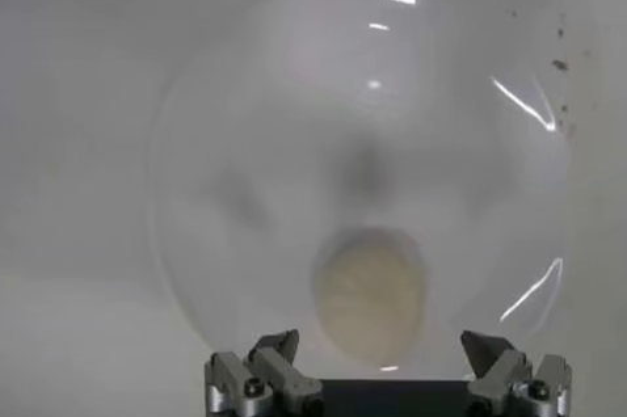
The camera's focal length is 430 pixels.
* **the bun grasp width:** 0.088 m
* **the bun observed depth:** 0.326 m
